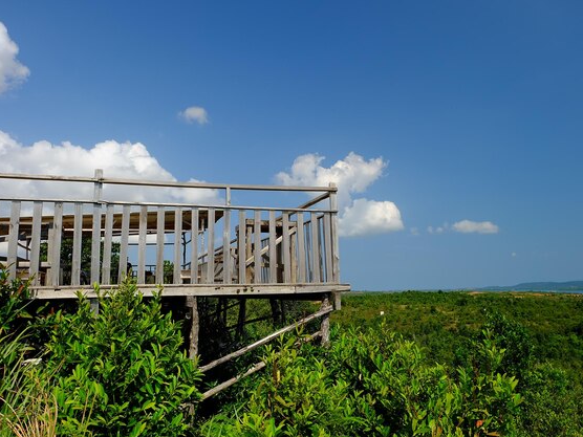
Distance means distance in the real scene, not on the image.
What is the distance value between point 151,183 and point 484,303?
26.1 m

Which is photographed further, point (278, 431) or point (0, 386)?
point (0, 386)

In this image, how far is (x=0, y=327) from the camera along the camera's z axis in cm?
500

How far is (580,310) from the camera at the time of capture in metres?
26.4

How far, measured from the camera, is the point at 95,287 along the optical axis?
13.8 ft

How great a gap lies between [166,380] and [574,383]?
55.9 ft

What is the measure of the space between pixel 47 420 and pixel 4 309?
2.43m

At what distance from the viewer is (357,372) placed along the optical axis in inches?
148

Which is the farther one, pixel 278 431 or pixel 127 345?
pixel 127 345

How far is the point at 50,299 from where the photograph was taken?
6.00 meters

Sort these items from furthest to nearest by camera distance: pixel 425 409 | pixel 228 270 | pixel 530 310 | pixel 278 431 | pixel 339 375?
pixel 530 310 > pixel 228 270 > pixel 339 375 > pixel 425 409 > pixel 278 431

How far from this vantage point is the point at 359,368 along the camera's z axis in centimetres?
373

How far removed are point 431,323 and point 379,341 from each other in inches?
877

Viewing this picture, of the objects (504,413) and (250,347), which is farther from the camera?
(250,347)

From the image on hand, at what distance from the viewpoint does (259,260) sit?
22.8ft

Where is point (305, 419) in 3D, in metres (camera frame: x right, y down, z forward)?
(0.08, 1.18, 2.76)

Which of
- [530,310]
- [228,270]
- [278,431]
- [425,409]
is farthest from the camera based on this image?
[530,310]

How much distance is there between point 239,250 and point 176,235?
956 millimetres

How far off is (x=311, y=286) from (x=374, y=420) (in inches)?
156

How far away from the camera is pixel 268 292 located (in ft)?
22.5

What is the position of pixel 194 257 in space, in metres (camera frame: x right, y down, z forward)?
(-1.33, 0.53, 6.46)

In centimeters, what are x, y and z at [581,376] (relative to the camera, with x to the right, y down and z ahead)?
(1089, 595, 1774)

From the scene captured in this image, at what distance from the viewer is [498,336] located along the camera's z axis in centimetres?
853
